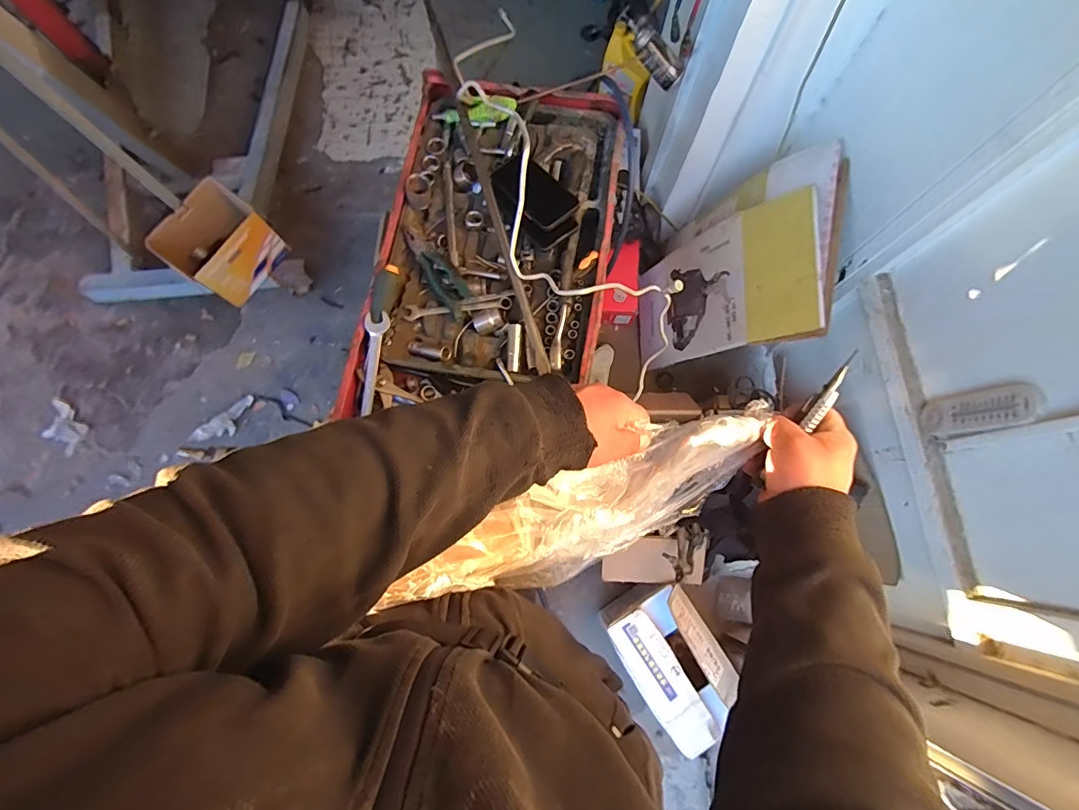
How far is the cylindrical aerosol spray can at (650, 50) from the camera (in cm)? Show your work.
Edge pixels: (620, 0), (674, 85)
True span across the line of sight: about 24.9 cm
Span in the image = sqrt((674 - 620)^2 + (85 - 0)^2) = 101 px
Focal length: about 460 px
Distance from the camera = focal length * true span / span in the image = 460 * 24.9 / 101 = 113.4 cm
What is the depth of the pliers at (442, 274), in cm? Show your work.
Edge pixels: (405, 235), (464, 311)
True span across the line of sight: about 16.4 cm
Span in the image = sqrt((464 - 405)^2 + (311 - 235)^2) = 96 px
Distance from the camera = focal length * true span / span in the image = 460 * 16.4 / 96 = 78.6 cm
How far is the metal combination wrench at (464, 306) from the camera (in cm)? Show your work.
Edge pixels: (404, 313), (511, 300)
True span across the line of sight: about 18.2 cm
Span in the image = sqrt((511 - 404)^2 + (313 - 300)^2) = 108 px
Distance from the camera = focal length * true span / span in the image = 460 * 18.2 / 108 = 77.5 cm
